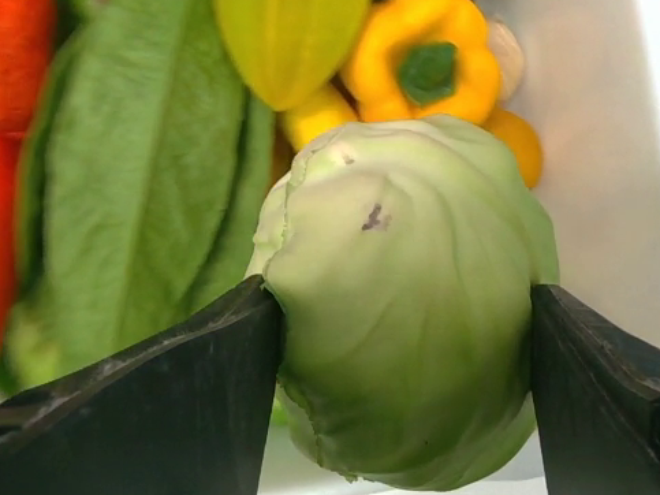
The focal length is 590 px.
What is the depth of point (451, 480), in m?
0.139
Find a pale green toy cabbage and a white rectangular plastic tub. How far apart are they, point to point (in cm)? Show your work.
Pale green toy cabbage: at (403, 241), depth ≈ 12.5 cm
White rectangular plastic tub: at (645, 189), depth ≈ 23.7 cm
Gap in the image plane ≈ 9.7 cm
Depth gap = 23.7 - 12.5 = 11.2 cm
Straight-line distance = √(gap in the image plane² + depth gap²) = √(9.7² + 11.2²) = 14.8 cm
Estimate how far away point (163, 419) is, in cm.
7.7
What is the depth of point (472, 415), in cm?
13.1
